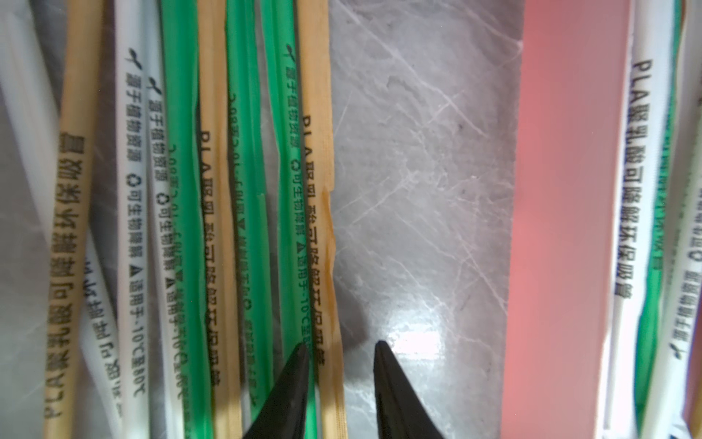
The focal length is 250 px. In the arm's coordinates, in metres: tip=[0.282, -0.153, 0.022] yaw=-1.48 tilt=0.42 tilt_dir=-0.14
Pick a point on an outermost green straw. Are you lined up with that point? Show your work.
Outermost green straw: pixel (291, 293)
Spot straight below the gripper: (344, 350)
Gap right in the picture: about -0.020 m
Gap up in the picture: about 0.023 m
Picture right, in the arm's axes = (cos(yaw), sin(yaw)) = (cos(-1.48), sin(-1.48)) = (0.091, -0.996)
Picture up, in the arm's axes = (-sin(yaw), cos(yaw)) = (0.996, 0.091)
Move = gap right * picture right + gap up * picture up = -0.020 * (0.091, -0.996) + 0.023 * (0.996, 0.091) = (0.021, 0.022) m
Goal = tip + move = (0.282, -0.153) + (0.021, 0.022) = (0.303, -0.131) m
Length of the move = sqrt(0.021^2 + 0.022^2) = 0.030 m
Lined up (within 0.02 m)? 0.030 >= 0.02, so no
